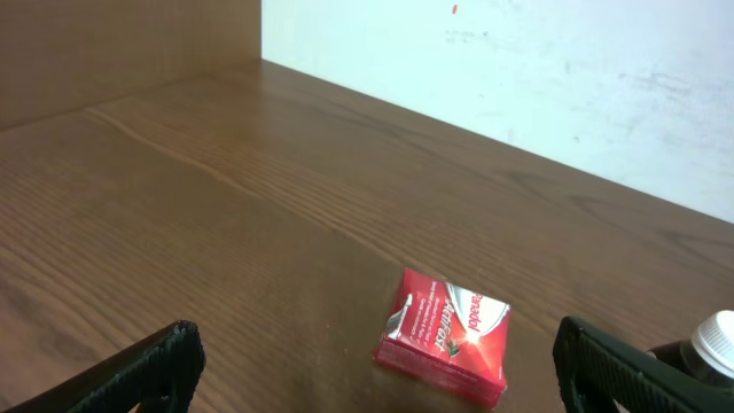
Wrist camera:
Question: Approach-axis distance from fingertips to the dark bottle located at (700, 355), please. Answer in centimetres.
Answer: 7.0cm.

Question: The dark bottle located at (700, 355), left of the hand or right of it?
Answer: Right.

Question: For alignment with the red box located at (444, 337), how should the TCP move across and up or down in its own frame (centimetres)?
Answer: Right by 5.0cm and down by 11.5cm.

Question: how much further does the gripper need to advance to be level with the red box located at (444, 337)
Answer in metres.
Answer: 0.114m.

